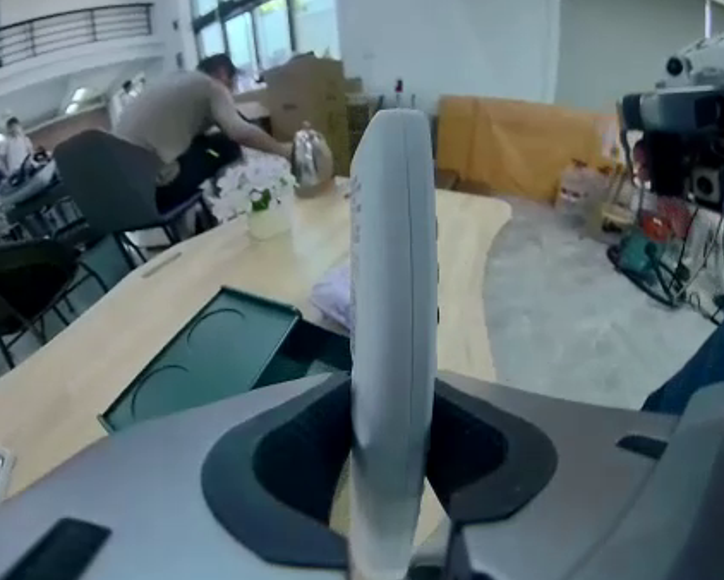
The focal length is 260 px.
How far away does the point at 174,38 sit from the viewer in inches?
102.40

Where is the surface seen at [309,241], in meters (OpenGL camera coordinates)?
(-0.127, 0.118, -0.615)

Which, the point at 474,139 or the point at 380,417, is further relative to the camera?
the point at 474,139

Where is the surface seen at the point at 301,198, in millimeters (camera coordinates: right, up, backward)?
(-206, 310, -828)

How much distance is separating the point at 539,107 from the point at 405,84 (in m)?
1.393

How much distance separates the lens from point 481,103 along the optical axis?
2.069m

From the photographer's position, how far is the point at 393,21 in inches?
73.09

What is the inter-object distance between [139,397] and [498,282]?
68.58 inches

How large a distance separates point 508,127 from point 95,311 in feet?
10.108

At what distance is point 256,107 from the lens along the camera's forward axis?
1.850 m

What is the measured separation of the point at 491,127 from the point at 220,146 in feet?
8.170

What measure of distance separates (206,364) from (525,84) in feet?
10.242

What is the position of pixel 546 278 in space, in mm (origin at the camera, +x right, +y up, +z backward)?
(1201, 37, -1542)

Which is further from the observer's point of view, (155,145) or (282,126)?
(282,126)

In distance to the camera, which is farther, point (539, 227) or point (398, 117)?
point (539, 227)

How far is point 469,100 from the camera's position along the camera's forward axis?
210.2cm

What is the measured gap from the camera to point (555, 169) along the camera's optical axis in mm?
2050

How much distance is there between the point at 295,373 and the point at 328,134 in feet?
6.954

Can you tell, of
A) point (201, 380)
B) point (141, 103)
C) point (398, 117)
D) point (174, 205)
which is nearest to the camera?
point (398, 117)

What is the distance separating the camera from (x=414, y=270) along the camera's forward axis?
0.086m

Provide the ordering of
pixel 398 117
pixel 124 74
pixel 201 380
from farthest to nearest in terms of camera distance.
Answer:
pixel 124 74, pixel 201 380, pixel 398 117

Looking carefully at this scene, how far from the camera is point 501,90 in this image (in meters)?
1.967

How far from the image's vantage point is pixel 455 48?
185.9cm
